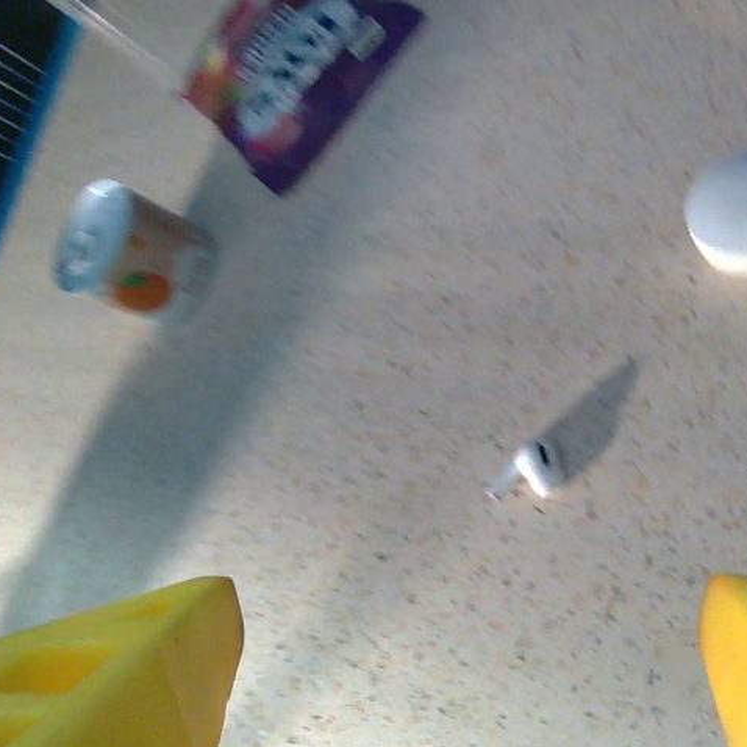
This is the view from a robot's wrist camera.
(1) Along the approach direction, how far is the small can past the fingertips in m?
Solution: 0.282m.
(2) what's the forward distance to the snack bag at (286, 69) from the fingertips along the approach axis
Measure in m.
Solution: 0.337m.
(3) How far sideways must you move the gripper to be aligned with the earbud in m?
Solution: 0.027m to the right.
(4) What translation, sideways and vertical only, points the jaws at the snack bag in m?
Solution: 0.106m to the left / 0.079m up.
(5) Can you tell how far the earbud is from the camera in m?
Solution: 0.230m.
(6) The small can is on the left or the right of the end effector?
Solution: Left.
